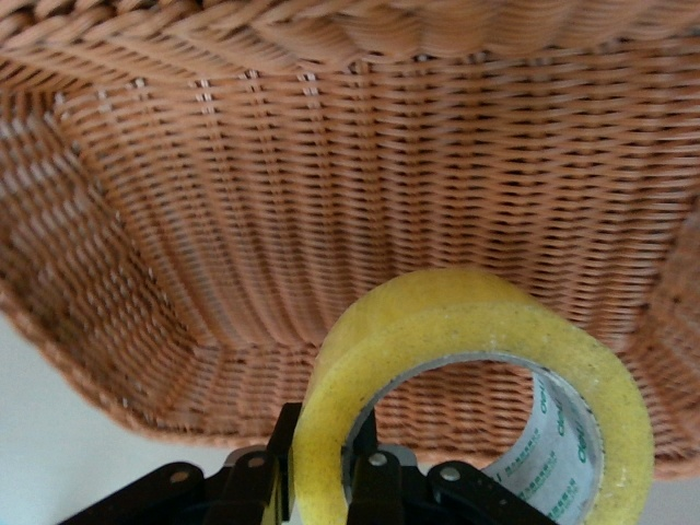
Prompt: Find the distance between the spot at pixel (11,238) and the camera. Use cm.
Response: 18.3 centimetres.

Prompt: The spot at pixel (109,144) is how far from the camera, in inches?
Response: 7.7 inches.

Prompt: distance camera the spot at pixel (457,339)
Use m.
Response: 0.119 metres.

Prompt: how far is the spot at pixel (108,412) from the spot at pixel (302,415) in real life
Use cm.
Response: 17.8 centimetres.

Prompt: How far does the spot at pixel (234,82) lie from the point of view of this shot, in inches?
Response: 6.7 inches.

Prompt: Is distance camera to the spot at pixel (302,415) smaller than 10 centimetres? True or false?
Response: False.

